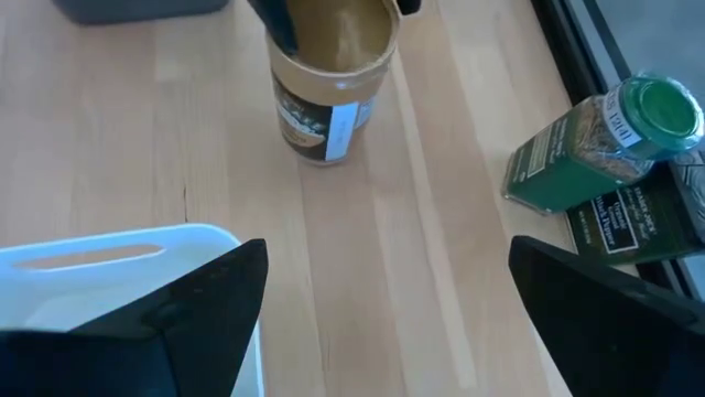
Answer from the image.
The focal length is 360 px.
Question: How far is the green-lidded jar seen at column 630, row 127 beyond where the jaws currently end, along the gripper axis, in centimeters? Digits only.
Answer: 8

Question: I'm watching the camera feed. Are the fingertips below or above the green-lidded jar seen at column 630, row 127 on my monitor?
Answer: below

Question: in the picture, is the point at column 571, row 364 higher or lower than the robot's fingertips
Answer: lower

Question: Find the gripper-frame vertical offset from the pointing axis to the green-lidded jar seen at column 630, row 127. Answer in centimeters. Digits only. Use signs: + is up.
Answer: 3

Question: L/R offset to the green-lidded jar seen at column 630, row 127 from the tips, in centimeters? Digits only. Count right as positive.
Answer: 13

